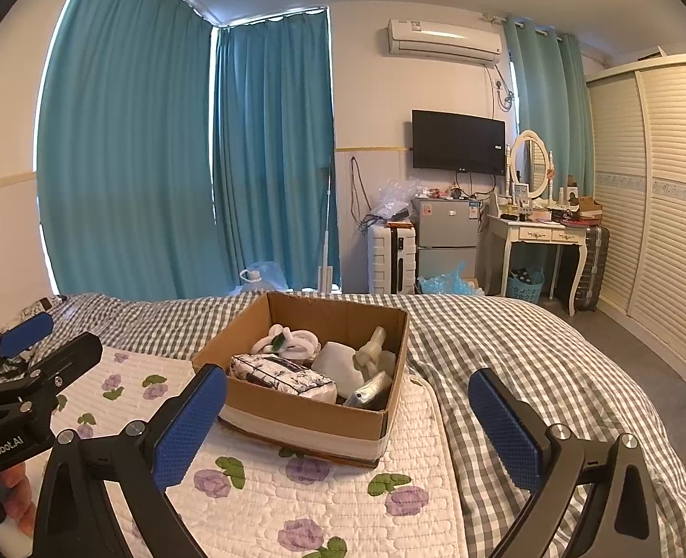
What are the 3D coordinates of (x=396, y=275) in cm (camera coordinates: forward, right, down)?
(178.7, 33.4, -2.4)

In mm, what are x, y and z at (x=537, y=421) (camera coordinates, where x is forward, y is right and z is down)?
(67, 60, 44)

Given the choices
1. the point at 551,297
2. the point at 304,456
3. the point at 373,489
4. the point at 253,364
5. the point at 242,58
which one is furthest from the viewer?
the point at 551,297

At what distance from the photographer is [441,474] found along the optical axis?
257mm

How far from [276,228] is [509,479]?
2.163 metres

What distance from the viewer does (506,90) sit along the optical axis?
1.650m

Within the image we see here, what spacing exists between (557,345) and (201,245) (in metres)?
2.001

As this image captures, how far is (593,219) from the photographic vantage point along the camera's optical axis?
1.492 meters

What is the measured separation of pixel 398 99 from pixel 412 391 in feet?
6.678

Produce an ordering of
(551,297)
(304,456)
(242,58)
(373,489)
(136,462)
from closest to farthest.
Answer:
(136,462) → (373,489) → (304,456) → (242,58) → (551,297)

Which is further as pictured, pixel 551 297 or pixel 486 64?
pixel 551 297

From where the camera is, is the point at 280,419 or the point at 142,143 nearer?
the point at 280,419

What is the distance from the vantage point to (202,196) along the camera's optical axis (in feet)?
6.046

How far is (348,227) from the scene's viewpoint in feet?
6.954

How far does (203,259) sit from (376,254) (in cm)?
117.7

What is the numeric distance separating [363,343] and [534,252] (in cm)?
212.7

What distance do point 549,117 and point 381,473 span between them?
2532mm

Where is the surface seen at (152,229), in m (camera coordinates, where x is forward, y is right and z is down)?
(1.319, -1.034, -0.269)

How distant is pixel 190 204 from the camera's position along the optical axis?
1.685 metres

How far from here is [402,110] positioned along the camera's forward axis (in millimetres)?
1805

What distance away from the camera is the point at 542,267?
1.957 m

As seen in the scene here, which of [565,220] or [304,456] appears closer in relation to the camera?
[304,456]

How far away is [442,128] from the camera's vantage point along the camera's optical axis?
175.4 cm
